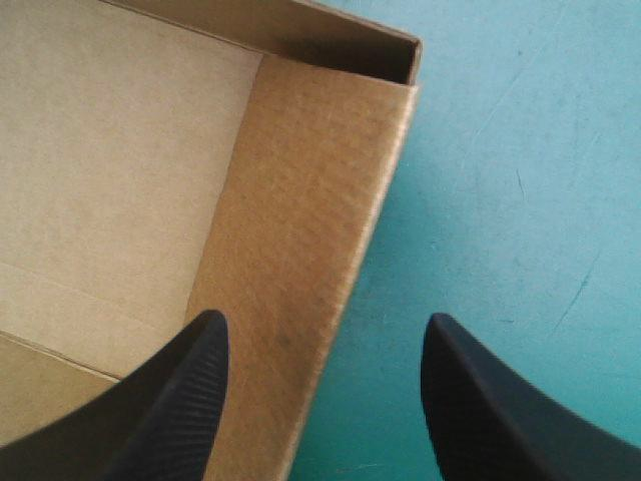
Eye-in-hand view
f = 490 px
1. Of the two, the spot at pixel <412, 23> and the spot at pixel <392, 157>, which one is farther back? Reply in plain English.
That would be the spot at pixel <412, 23>.
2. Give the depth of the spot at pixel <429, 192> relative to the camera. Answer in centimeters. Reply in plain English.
22.3 centimetres, roughly.
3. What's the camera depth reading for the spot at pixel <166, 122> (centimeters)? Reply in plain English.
23.3 centimetres or so.
